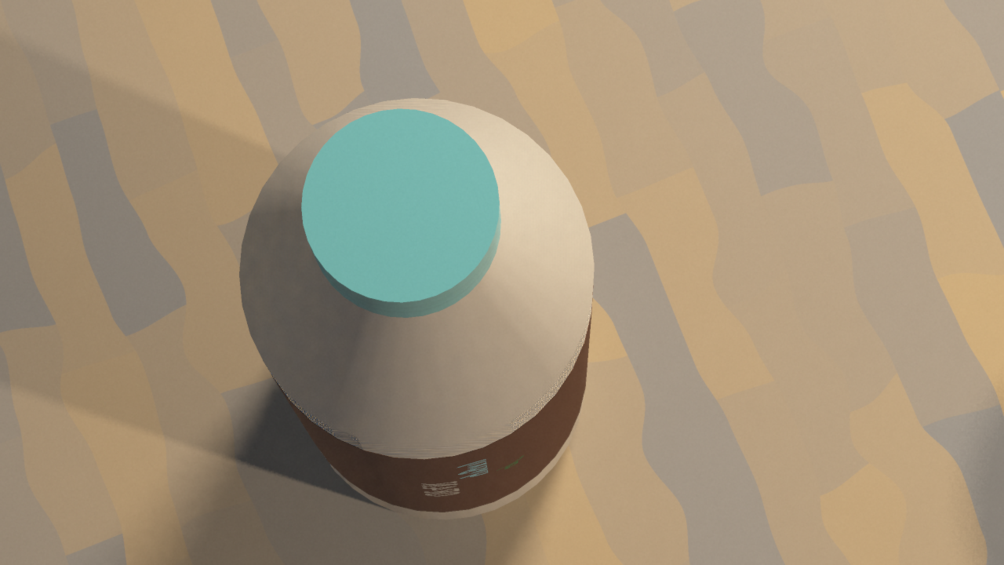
(1) I want to know how far the bottle seen at [424, 303] is from the camera. Report lengths in millimetres.
Solution: About 414 millimetres.
(2) is the point at [453, 477] further away than 200 millimetres from cam
Yes or no?
Solution: Yes.
(3) Please tell me whether the point at [482, 446] or the point at [976, 221] is farther from the camera.
Solution: The point at [976, 221].
